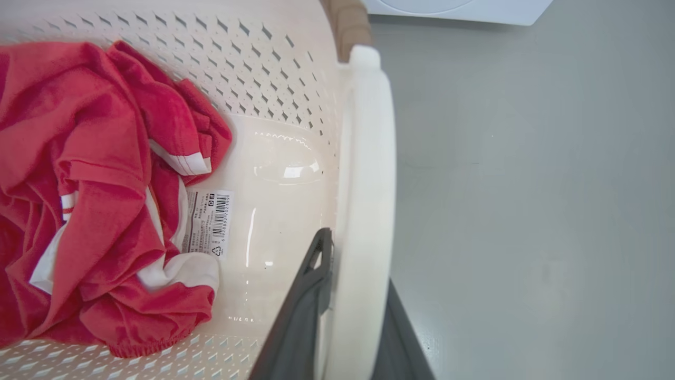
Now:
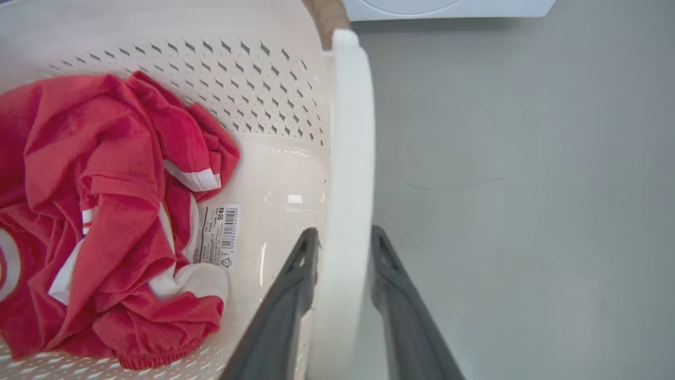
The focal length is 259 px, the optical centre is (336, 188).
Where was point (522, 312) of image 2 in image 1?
[508, 308]
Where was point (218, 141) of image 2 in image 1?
[208, 121]
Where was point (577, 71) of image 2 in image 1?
[589, 72]
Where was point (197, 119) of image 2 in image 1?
[186, 97]
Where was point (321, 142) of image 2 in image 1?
[321, 132]
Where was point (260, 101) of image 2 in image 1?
[257, 84]
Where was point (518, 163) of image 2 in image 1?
[520, 163]
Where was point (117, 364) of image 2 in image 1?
[106, 351]
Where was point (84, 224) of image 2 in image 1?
[64, 209]
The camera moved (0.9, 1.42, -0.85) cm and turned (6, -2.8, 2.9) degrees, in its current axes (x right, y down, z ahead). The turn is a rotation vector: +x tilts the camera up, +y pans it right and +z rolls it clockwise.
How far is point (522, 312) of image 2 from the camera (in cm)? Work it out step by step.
Match in image 1: (508, 308)
Lens distortion: small
Without the rotation = (508, 308) rotated by (-6, 2.8, -2.9) degrees = (545, 338)
Disparity in y = 338 - 312 = 26 px
Pixels from centre = 338 - 188 = 150 px
Depth = (focal length * move down - pixels from centre * move ahead) / disparity = (259 * 1.42 - 150 * (-0.85)) / 26 = (367.78 - (-127.5)) / 26 = 495.28 / 26 = 19.0 cm
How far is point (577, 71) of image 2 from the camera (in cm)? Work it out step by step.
Match in image 1: (589, 72)
Lens distortion: too large to triangulate
Depth ~ 21.0 cm
